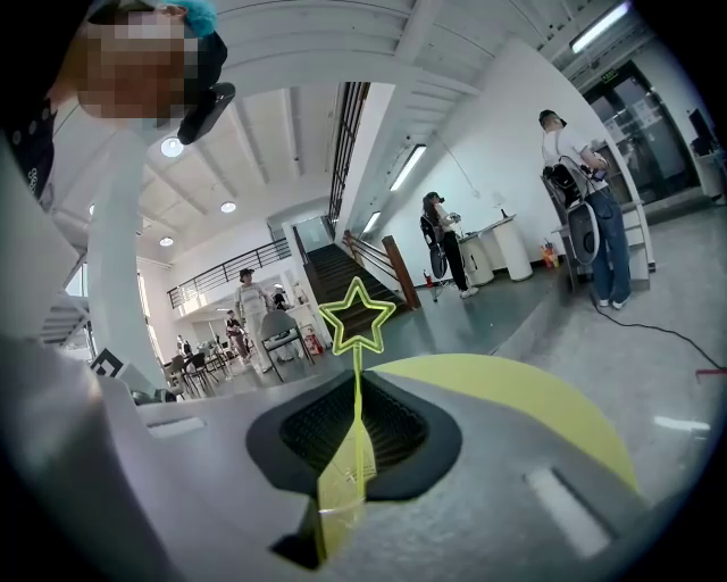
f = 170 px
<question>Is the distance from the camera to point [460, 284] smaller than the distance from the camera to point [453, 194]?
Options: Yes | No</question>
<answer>Yes</answer>
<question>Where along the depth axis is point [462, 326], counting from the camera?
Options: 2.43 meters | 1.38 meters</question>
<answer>1.38 meters</answer>
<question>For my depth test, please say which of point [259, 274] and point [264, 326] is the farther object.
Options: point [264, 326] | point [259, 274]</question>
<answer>point [259, 274]</answer>
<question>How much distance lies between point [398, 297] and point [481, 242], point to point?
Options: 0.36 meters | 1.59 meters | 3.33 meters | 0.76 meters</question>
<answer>1.59 meters</answer>
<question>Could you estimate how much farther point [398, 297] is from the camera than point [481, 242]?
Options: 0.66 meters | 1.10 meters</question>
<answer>0.66 meters</answer>
